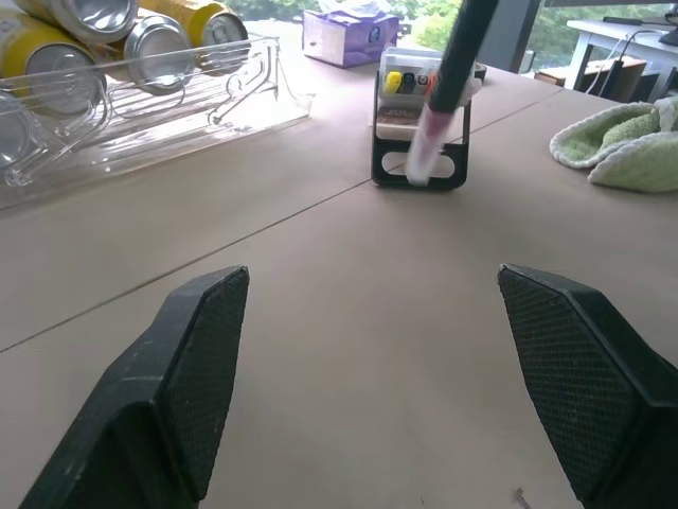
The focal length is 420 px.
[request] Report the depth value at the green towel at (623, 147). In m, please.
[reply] 0.357m.
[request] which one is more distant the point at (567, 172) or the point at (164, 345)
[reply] The point at (567, 172).
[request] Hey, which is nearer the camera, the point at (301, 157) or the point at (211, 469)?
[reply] The point at (211, 469).
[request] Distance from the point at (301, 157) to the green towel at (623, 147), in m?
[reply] 0.279m.
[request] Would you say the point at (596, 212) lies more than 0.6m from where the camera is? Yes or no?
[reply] No.
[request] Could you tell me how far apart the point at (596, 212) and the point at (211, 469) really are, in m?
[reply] 0.347m.
